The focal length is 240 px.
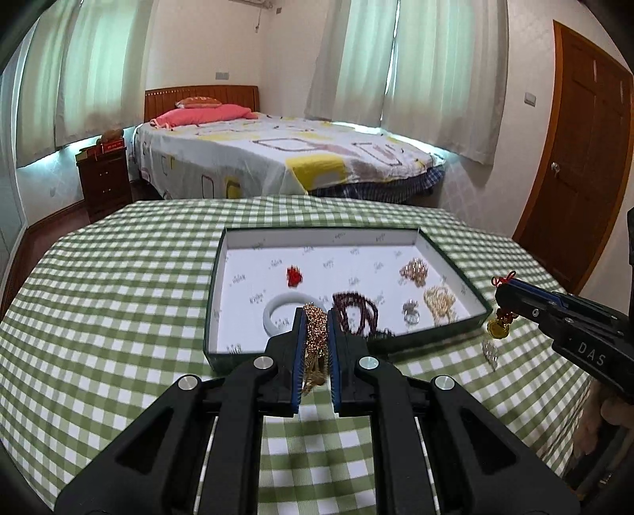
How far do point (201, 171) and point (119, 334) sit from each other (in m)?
0.775

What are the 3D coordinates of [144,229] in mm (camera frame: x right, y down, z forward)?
(-322, -49, 371)

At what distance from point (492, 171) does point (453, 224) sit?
1.213 meters

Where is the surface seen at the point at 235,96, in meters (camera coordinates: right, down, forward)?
(-0.921, -1.791, 2.202)

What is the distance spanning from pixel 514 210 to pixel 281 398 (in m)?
1.907

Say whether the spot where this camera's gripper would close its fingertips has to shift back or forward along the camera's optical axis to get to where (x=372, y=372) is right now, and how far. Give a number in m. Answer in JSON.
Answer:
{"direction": "back", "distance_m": 0.058}

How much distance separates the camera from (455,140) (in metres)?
1.375

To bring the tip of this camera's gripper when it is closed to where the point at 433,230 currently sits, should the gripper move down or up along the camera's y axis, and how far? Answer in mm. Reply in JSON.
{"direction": "up", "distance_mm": 90}

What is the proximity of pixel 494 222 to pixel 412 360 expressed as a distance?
1.737 metres

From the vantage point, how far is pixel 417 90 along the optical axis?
135.1cm

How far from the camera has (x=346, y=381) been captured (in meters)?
0.072

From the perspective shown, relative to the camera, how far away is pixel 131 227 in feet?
1.227

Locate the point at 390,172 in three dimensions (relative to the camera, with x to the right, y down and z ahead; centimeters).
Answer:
(31.2, -35.7, 96.8)

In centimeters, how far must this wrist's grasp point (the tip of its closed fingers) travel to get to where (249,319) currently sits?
14.5

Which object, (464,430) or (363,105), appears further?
(363,105)

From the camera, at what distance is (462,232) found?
51.3cm

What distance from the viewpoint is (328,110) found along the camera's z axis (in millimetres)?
1872

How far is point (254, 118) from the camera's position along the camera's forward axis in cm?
200.1

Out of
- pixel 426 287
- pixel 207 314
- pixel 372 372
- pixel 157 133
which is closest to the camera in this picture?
pixel 372 372

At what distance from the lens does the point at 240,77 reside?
7.070 feet

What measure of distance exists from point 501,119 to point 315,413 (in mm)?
1885

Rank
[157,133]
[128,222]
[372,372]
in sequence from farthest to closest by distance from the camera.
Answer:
[157,133]
[128,222]
[372,372]

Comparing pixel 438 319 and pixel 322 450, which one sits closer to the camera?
pixel 322 450

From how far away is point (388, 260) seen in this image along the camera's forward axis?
1.230ft

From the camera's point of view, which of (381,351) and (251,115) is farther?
(251,115)

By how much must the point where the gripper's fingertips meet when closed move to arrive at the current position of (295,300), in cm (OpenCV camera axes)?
(-2.5, 1.7, 14.9)

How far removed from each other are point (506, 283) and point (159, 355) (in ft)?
1.020
